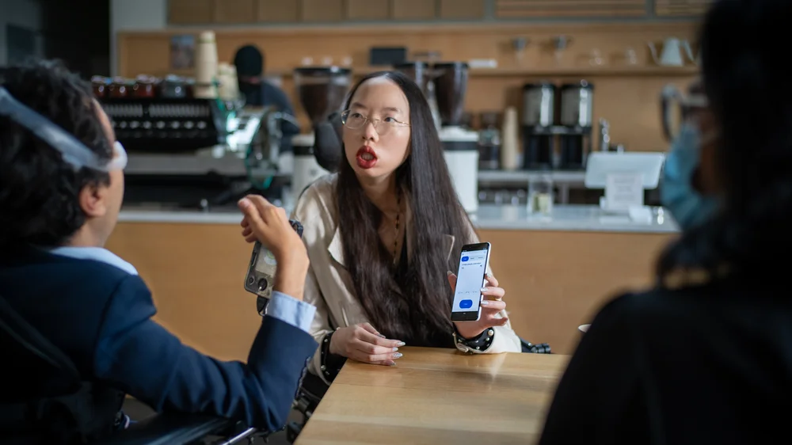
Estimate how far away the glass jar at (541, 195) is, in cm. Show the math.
Edge pixels: (542, 174), (539, 215)
Real size: about 17.3 cm
Size in pixels = sqrt((542 - 539)^2 + (215 - 174)^2) = 41 px
Focal length: about 770 px
Depth = focal length * real size / size in pixels = 770 * 17.3 / 41 = 324.9 cm
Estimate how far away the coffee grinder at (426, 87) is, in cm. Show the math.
Edge pixels: (394, 64), (440, 130)
Real size: about 33.2 cm
Size in pixels = sqrt((440 - 394)^2 + (130 - 64)^2) = 80 px
Depth = focal length * real size / size in pixels = 770 * 33.2 / 80 = 319.6 cm
